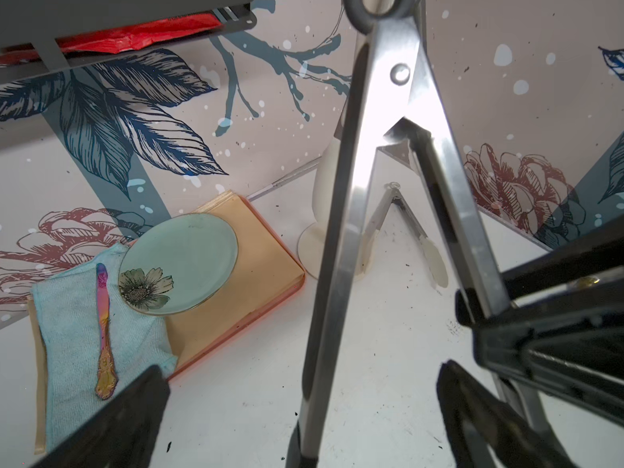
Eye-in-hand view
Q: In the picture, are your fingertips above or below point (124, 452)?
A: above
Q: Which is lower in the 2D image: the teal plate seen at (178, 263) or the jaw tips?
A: the jaw tips
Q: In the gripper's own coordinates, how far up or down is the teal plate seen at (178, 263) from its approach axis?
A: down by 7.1 inches
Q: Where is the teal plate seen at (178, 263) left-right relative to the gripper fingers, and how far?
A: left by 8.2 inches
